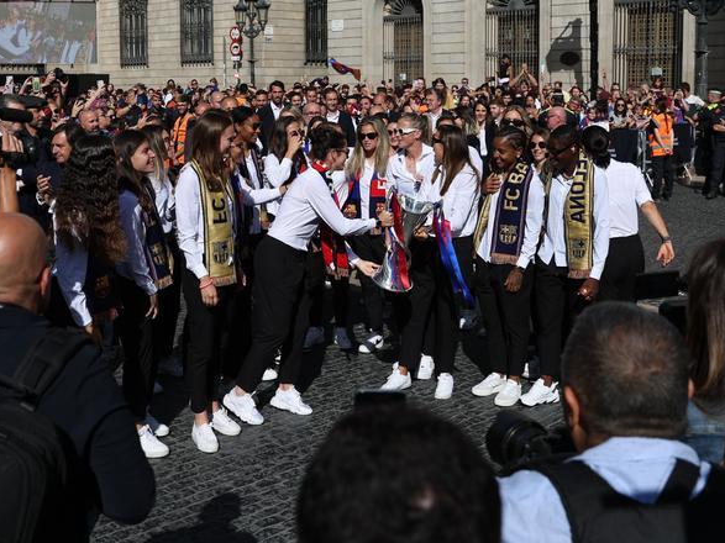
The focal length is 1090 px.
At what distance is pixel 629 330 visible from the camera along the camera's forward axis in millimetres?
2272

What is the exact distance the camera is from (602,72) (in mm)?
27724

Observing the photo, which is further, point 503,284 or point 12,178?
point 503,284

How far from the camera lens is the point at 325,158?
22.6ft

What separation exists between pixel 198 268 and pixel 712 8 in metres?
18.4

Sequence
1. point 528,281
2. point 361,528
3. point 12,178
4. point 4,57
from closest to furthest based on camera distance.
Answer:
point 361,528 → point 12,178 → point 528,281 → point 4,57

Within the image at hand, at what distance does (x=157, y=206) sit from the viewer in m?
7.40

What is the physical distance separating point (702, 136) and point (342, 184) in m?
12.7

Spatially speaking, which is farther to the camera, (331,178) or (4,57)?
(4,57)

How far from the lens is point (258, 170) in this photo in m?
8.51

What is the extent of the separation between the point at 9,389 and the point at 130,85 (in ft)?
144

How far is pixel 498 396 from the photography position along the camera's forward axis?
7.19 metres

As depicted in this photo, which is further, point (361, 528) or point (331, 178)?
point (331, 178)

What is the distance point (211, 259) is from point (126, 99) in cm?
1748

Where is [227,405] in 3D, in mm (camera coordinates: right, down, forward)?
(-842, 839, 6818)

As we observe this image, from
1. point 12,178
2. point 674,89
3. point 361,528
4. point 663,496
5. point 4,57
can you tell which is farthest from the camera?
point 4,57

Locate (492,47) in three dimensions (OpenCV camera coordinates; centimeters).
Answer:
(374, -646, 3140)

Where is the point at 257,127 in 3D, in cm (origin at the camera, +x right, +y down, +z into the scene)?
(-75, -102, 776)

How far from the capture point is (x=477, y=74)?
3143cm

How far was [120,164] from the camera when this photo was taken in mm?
6209

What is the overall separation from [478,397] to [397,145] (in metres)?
2.41

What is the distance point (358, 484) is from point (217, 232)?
4.88m

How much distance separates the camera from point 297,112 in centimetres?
881
